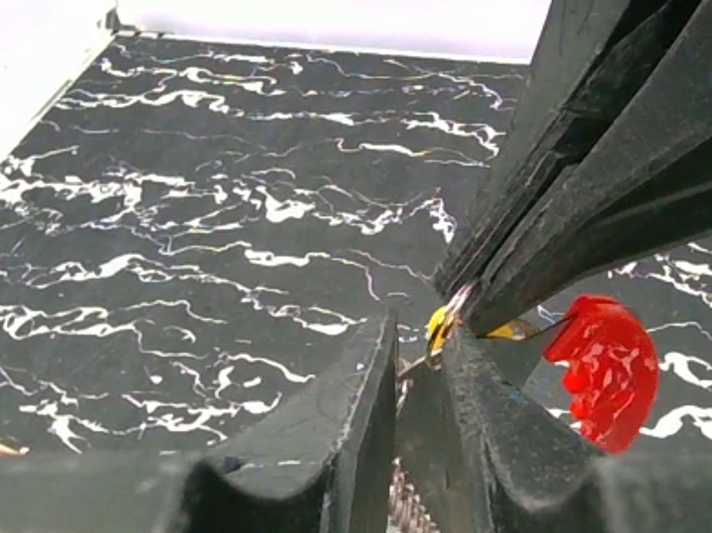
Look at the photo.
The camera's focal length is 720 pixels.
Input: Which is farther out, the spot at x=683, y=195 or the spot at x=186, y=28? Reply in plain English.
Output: Ranking the spot at x=683, y=195 and the spot at x=186, y=28 by depth, the farther comes out as the spot at x=186, y=28.
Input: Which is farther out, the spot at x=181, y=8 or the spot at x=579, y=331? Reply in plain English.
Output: Ranking the spot at x=181, y=8 and the spot at x=579, y=331 by depth, the farther comes out as the spot at x=181, y=8.
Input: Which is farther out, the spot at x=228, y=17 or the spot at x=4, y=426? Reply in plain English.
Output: Ranking the spot at x=228, y=17 and the spot at x=4, y=426 by depth, the farther comes out as the spot at x=228, y=17.
